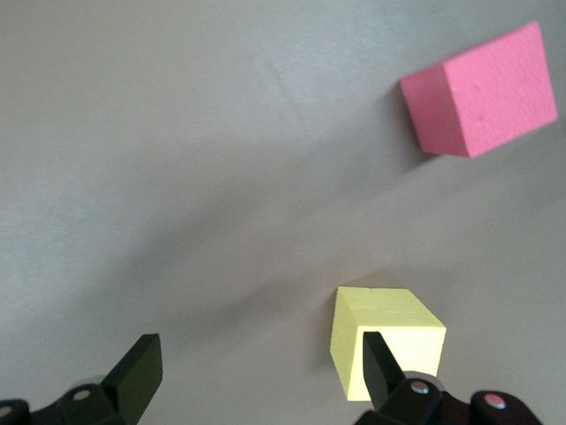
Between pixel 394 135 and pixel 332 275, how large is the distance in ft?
0.394

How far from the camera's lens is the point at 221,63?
9.28 inches

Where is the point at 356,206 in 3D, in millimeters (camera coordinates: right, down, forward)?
(56, -6, 268)

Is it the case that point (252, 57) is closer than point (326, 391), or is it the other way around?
point (252, 57)

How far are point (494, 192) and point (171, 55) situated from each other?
0.881 feet

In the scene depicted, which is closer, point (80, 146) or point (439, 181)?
point (80, 146)

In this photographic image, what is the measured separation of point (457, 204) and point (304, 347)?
0.573 feet

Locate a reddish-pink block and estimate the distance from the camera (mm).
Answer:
(482,89), 199 mm

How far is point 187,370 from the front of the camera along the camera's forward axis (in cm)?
28.7

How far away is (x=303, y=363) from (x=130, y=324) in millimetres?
148

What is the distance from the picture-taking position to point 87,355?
27.5 centimetres

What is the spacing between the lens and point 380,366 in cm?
12.0

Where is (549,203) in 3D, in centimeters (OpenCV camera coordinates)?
(22.2, -0.9, 28.4)

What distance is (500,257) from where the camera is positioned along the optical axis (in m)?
0.291

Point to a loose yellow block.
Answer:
[389, 341]

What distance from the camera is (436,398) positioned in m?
0.099

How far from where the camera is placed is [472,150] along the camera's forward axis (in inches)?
8.10

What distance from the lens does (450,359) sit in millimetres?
310

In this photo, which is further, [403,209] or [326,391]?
[326,391]
